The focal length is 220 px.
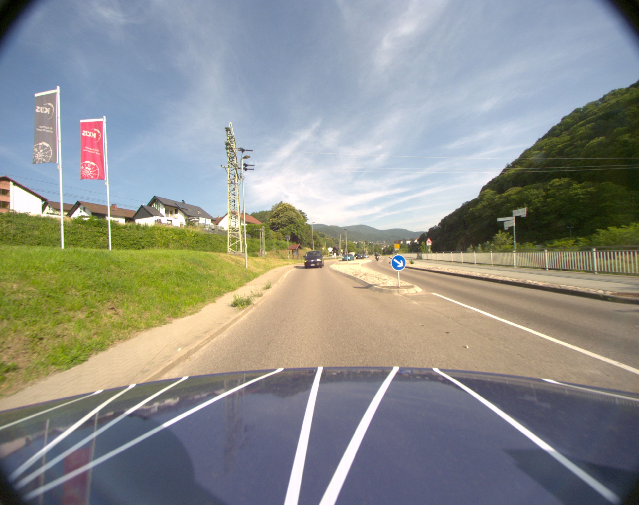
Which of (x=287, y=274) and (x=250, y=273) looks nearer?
(x=250, y=273)

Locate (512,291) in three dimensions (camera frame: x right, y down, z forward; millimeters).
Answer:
(6978, 1318, 8175)

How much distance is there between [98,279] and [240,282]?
5.90 metres

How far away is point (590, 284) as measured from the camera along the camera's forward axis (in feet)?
26.2

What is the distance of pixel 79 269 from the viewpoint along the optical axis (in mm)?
5518

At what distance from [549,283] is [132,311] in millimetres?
13630

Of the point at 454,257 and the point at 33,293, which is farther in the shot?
the point at 454,257

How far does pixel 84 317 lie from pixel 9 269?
221 cm

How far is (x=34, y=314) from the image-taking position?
3775 millimetres

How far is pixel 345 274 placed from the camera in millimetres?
15266

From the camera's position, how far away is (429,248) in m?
38.6

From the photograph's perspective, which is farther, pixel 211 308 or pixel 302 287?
pixel 302 287

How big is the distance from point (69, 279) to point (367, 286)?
9126mm

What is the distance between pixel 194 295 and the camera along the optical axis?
23.7ft

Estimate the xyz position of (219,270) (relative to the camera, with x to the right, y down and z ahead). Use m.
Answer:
(-5.31, 0.80, 11.81)

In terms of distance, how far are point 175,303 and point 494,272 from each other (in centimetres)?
1597

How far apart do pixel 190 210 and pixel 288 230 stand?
29473 mm

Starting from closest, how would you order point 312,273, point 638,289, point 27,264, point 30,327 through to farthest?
point 30,327, point 27,264, point 638,289, point 312,273

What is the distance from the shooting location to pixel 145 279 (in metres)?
6.77

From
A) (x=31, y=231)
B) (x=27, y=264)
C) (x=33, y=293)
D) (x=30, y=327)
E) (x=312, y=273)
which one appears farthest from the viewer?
(x=31, y=231)

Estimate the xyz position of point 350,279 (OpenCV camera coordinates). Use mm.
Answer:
(1753, 1435, 13380)

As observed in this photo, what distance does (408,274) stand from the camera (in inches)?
609

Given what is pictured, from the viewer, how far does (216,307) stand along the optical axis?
279 inches
